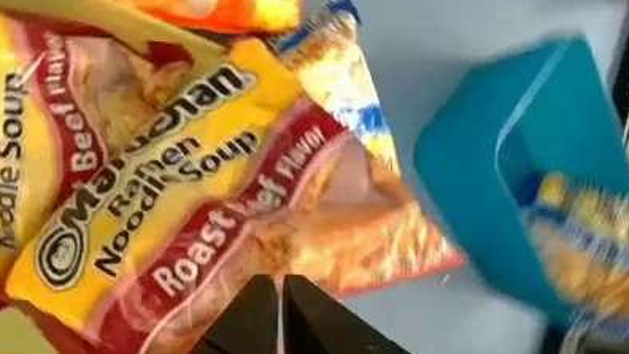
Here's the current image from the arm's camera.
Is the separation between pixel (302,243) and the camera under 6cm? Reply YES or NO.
NO
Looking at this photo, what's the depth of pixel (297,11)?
That's 27.6cm.
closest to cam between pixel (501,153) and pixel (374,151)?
The closer one is pixel (374,151).
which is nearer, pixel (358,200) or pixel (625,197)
The nearer one is pixel (358,200).
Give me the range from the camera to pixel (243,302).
Approximately 8.9cm.
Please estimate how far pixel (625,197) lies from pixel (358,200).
Around 33.9cm.
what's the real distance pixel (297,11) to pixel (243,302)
Straight line: 21.5cm.
